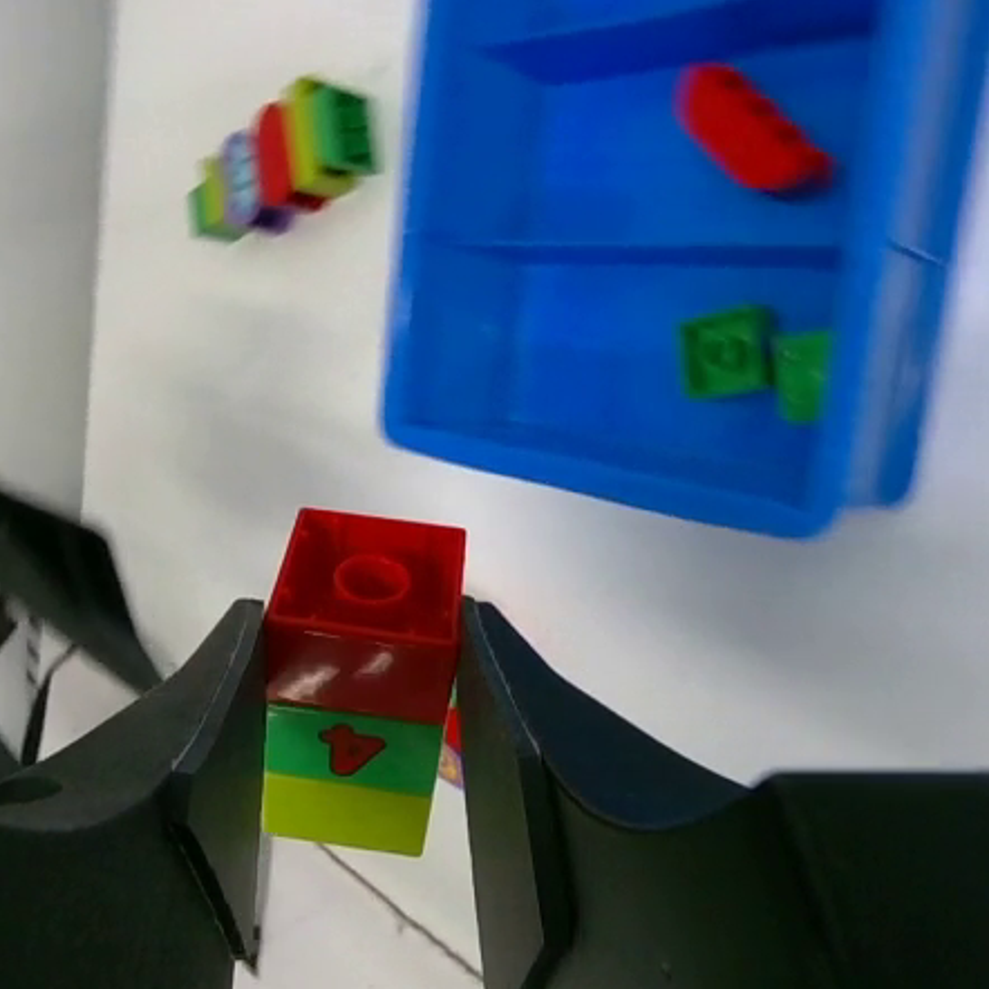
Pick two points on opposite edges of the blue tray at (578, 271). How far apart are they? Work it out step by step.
Real size ≈ 20.3 cm
Edges: (408, 180), (953, 243)
Size in pixels = sqrt((953 - 408)^2 + (243 - 180)^2) = 549 px
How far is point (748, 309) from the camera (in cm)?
32.7
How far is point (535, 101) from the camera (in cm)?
40.9
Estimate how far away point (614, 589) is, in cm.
40.5
